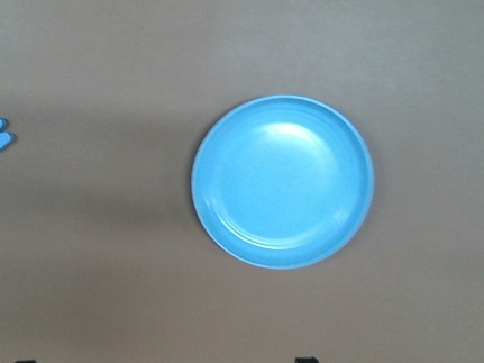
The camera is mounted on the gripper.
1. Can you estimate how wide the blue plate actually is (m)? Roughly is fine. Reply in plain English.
The estimated width of the blue plate is 0.20 metres.
